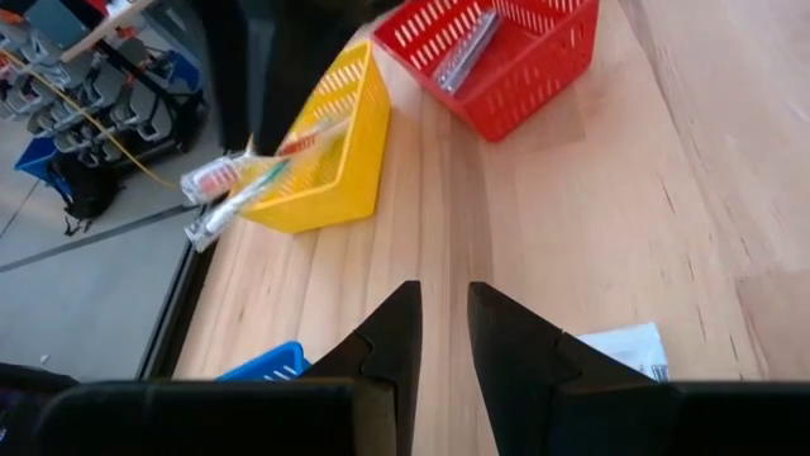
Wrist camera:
If a grasp were aimed at the exact centre of this view, on which side of the gripper would the wrapped toothbrush at 229,208 be, left or right?
=> Left.
If the wrist camera were remounted upside down, on which side of the gripper would the wrapped toothbrush at 229,208 show up in its photos, right or left?
=> Right.
